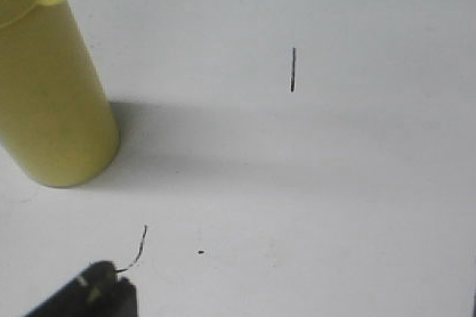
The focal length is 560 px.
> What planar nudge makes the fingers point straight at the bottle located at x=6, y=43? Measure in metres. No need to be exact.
left by 0.12 and up by 0.03
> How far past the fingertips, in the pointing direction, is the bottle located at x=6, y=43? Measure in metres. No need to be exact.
0.13
